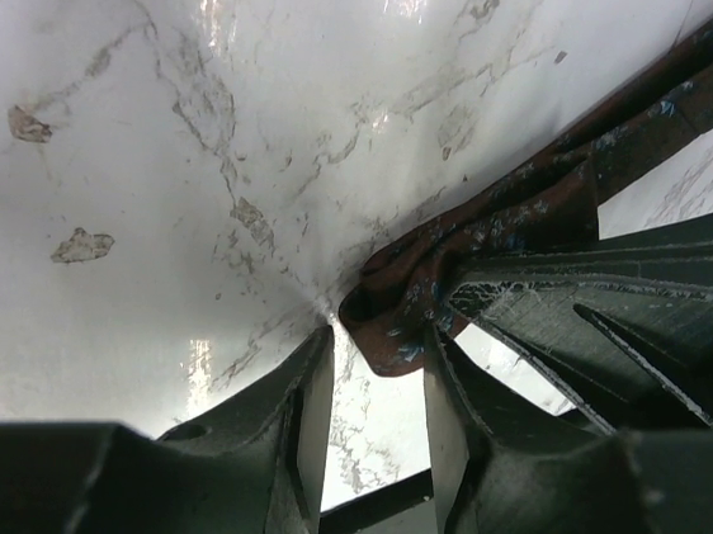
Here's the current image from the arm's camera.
The depth of the point at <4, 354> is 10.6 cm.
In camera coordinates, the point at <589, 348> has a depth of 14.0 cm.
Of the point at <6, 384> and the point at <542, 435>, the more distant from the viewpoint is the point at <6, 384>.
